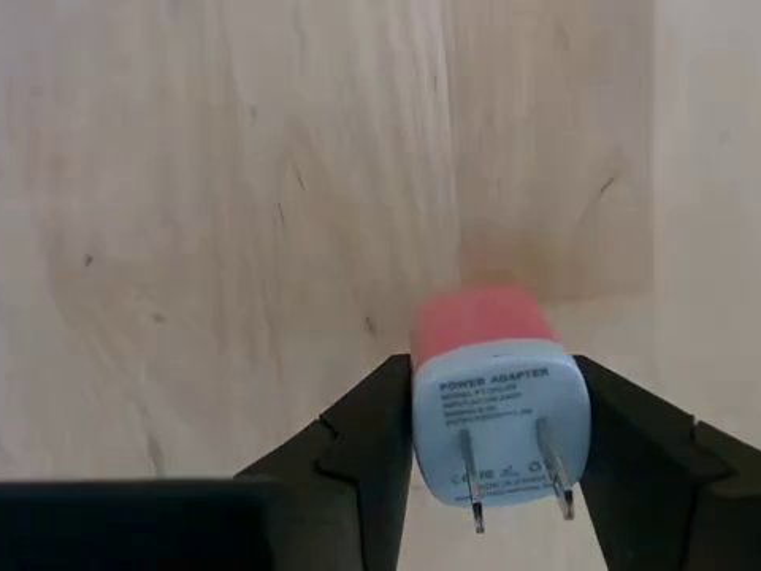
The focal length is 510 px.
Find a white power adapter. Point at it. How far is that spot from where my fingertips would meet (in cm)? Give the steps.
Where the fingertips would meet: pixel (487, 375), depth ≈ 10.9 cm
White power adapter: pixel (501, 405), depth ≈ 8.5 cm
Ahead = object depth - fingertip depth = 8.5 - 10.9 = -2.4 cm
Right of the fingertips ≈ 0.0 cm
Down from the fingertips ≈ 0.1 cm
Total distance = sqrt(ahead^2 + right^2 + down^2) = sqrt((-2.4)^2 + 0.0^2 + 0.1^2) = 2.4 cm
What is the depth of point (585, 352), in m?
0.135
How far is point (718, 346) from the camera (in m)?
0.139
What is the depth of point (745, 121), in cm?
12.6
